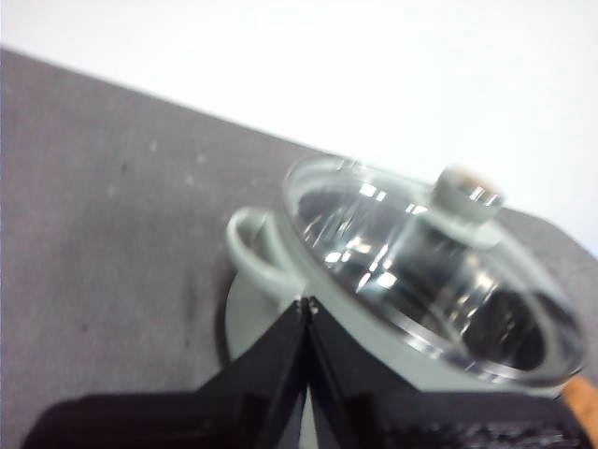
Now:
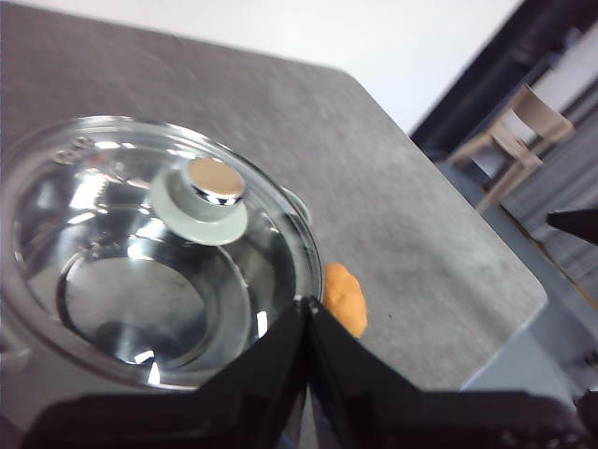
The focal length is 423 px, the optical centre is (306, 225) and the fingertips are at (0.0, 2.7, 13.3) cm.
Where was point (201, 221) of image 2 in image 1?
[460, 217]
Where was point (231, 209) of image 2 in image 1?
[490, 212]
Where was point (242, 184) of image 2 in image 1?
[500, 192]
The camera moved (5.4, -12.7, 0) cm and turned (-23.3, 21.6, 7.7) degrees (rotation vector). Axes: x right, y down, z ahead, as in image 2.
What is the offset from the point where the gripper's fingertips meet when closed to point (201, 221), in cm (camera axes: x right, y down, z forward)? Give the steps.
Same point in image 1: (460, 217)
Lens distortion: small
With the camera's turn undone = (460, 217) rotated by (23.3, -21.6, -7.7) degrees = (285, 27)
Disparity in y = 27 - 221 = -194 px
Pixels from centre = 27 - 225 = -198 px
Depth = (focal length * move down - pixels from centre * move ahead) / disparity = (423 * (-12.7) - (-198) * 0) / (-194) = (-5372.1 - 0) / (-194) = -5372.1 / (-194) = 27.7 cm
Right of the camera = (x - centre x) * depth / focal length = (201 - 306) * 27.7 / 423 = -6.9 cm
Down from the camera = (y - centre y) * depth / focal length = (221 - 225) * 27.7 / 423 = -0.3 cm
Offset = (right, down, depth) - fingertips = (-6.9, -0.3, 27.7) - (0.0, 2.7, 13.3) = (-6.9, -3.0, 14.4) cm
Between the fingers? no
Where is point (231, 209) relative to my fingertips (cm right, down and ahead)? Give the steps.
Same point in image 1: (490, 212)
Lens distortion: small
With the camera's turn undone = (490, 212) rotated by (23.3, -21.6, -7.7) degrees = (313, 20)
Disparity in y = 20 - 209 = -189 px
Pixels from centre = 20 - 225 = -205 px
Depth = (focal length * move down - pixels from centre * move ahead) / disparity = (423 * (-12.7) - (-205) * 0) / (-189) = (-5372.1 - 0) / (-189) = -5372.1 / (-189) = 28.4 cm
Right of the camera = (x - centre x) * depth / focal length = (231 - 306) * 28.4 / 423 = -5.0 cm
Down from the camera = (y - centre y) * depth / focal length = (209 - 225) * 28.4 / 423 = -1.1 cm
Offset = (right, down, depth) - fingertips = (-5.0, -1.1, 28.4) - (0.0, 2.7, 13.3) = (-5.0, -3.8, 15.1) cm
Between the fingers? no
